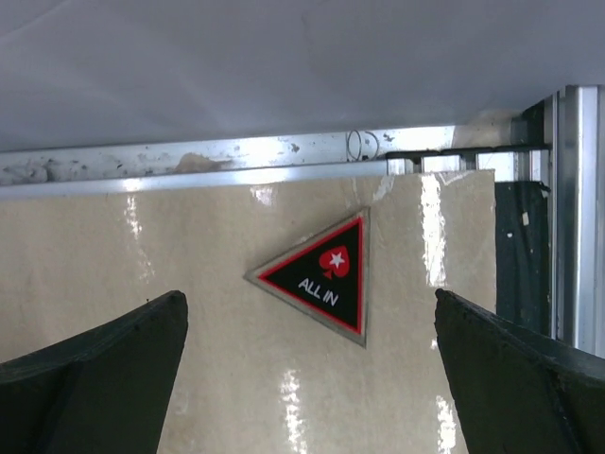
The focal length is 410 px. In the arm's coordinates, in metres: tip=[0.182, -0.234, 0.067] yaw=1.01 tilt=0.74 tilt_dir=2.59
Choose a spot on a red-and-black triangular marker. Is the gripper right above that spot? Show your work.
Red-and-black triangular marker: pixel (315, 276)
Where the gripper would land: (313, 279)
Gap right in the image ≈ 0.001 m
Gap up in the image ≈ 0.001 m
Image right, in the arm's axes = (cos(yaw), sin(yaw)) = (cos(1.01), sin(1.01)) = (0.532, 0.847)
Image up, in the arm's axes = (-sin(yaw), cos(yaw)) = (-0.847, 0.532)
Move = gap right × image right + gap up × image up = 0.001 × (0.532, 0.847) + 0.001 × (-0.847, 0.532) = (0.000, 0.001) m
Goal = tip + move = (0.182, -0.234) + (0.000, 0.001) = (0.182, -0.233) m
Length of the move = √(0.000² + 0.001²) = 0.001 m
Lined up (within 0.02 m)? 0.001 < 0.02, so yes
